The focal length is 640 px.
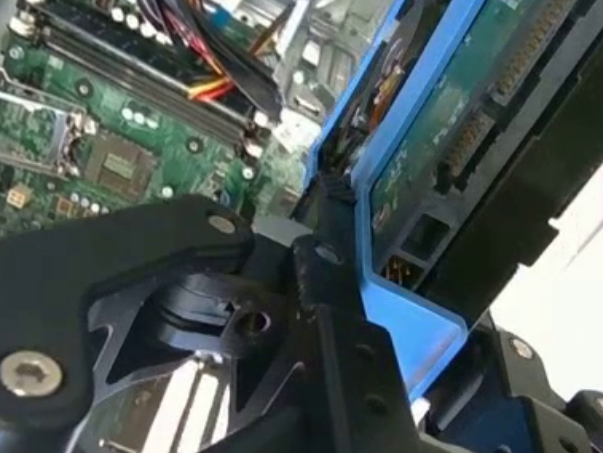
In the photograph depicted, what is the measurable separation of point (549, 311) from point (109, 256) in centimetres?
45.1

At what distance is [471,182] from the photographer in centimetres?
11.8

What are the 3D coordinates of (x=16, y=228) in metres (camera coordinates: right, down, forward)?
(-0.201, 0.002, 0.462)

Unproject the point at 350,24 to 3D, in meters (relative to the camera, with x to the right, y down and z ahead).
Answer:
(0.029, -0.119, 0.385)

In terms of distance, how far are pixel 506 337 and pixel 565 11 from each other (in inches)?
2.38

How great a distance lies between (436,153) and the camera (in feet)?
0.396

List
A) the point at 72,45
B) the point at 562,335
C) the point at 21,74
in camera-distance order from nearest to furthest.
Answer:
the point at 72,45 < the point at 21,74 < the point at 562,335

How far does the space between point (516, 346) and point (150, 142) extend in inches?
13.51

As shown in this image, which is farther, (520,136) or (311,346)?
(520,136)

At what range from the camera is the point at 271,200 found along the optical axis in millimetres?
434

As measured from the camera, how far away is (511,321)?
48.4 centimetres

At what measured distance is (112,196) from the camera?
1.459ft

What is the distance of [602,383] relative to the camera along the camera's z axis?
50.4 cm

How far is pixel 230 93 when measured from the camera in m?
0.385

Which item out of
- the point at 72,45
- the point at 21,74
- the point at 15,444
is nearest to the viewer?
the point at 15,444

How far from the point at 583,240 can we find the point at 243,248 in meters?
0.403

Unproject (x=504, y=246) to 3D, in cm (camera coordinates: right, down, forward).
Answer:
(3.9, 0.4, 12.0)

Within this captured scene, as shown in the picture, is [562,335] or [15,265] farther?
[562,335]

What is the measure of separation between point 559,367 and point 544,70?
45.1cm

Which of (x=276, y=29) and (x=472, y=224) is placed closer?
(x=472, y=224)

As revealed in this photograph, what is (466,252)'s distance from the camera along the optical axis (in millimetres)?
123

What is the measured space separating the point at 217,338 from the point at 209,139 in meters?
0.325

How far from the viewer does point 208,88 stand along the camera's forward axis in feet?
1.106
